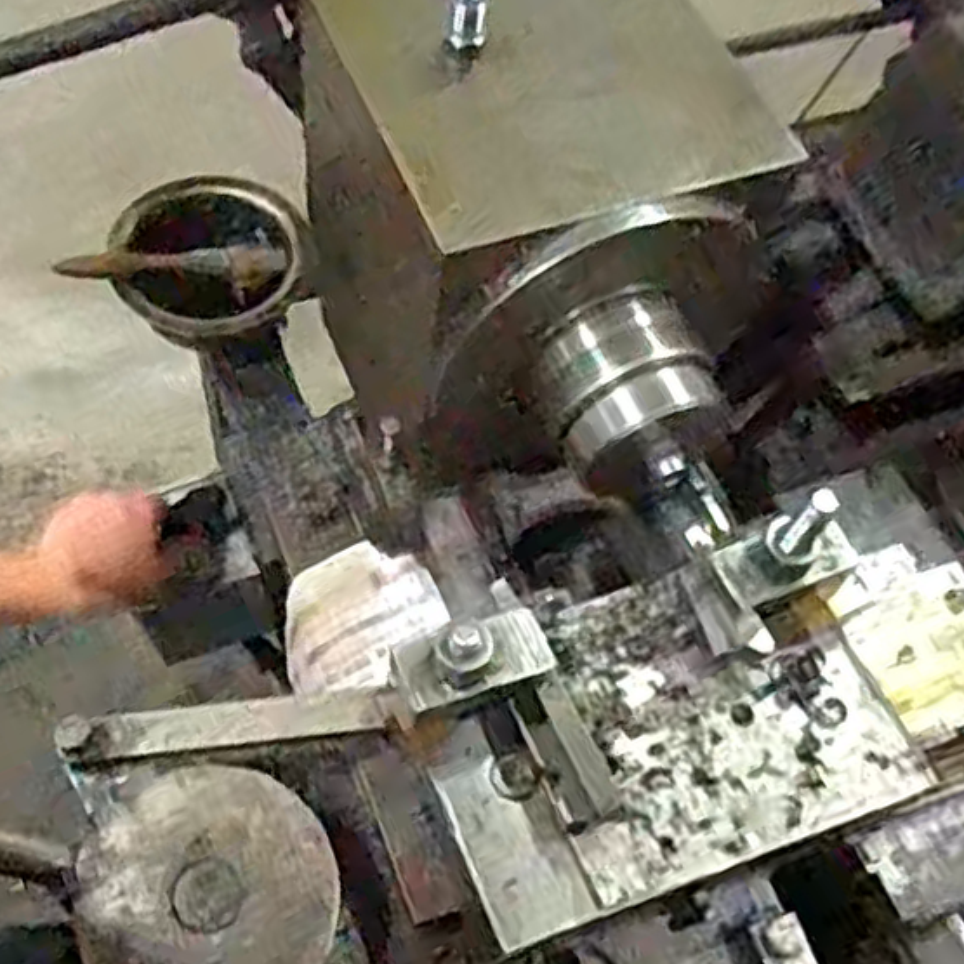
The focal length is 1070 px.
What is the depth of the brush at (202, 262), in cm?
70.1
